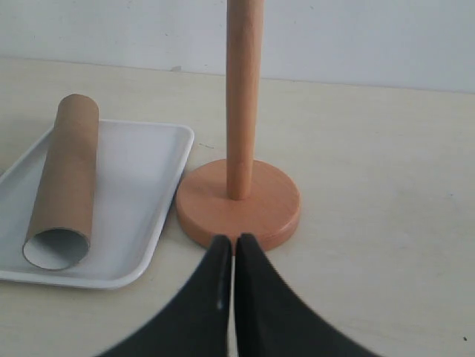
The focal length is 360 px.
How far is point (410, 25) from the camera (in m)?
0.571
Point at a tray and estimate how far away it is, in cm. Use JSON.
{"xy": [142, 187], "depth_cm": 41.6}
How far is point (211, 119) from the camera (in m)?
0.557
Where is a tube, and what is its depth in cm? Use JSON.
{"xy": [63, 179], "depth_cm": 35.3}
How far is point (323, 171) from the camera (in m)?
0.443
